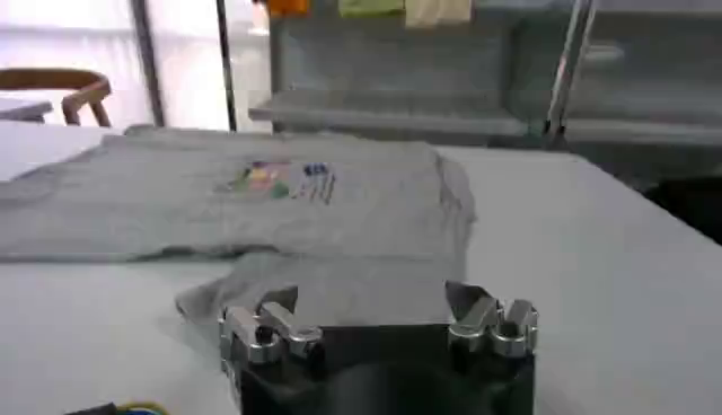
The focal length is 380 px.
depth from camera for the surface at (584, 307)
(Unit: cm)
29.2 centimetres

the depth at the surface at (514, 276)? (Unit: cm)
32.6 centimetres

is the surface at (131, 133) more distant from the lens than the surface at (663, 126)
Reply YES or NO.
NO

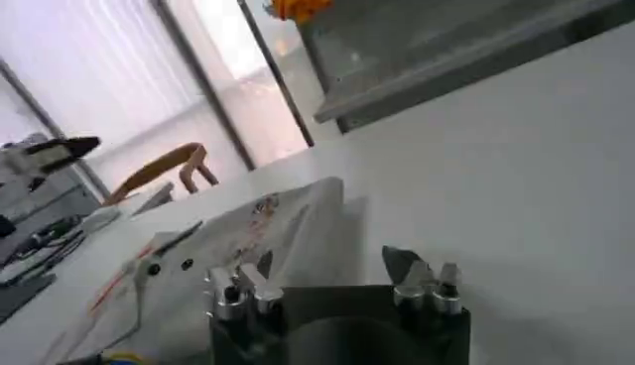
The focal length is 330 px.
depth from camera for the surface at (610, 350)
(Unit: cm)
14.0 centimetres

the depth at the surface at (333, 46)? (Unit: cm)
135.7 centimetres

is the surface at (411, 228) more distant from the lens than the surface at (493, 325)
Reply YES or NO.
YES

